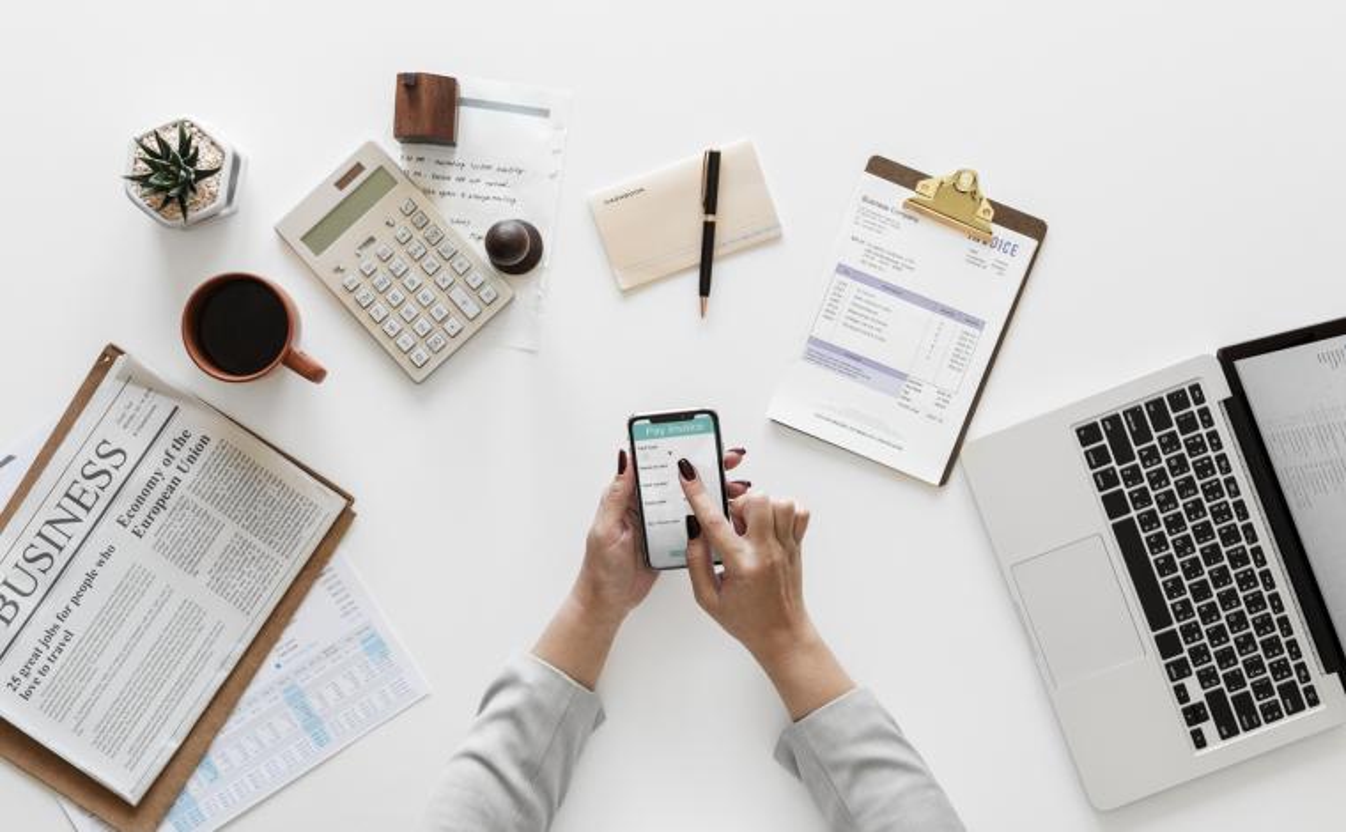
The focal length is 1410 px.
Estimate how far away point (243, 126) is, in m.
1.14
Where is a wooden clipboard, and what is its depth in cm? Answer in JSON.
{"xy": [1003, 220], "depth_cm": 113.9}
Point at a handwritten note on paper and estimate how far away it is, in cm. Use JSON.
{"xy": [500, 181], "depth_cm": 113.2}
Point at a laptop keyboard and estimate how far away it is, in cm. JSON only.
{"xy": [1196, 565], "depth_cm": 112.6}
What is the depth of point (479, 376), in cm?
113.9
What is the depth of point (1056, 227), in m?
1.15
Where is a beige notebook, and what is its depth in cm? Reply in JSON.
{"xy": [675, 215], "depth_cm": 113.3}
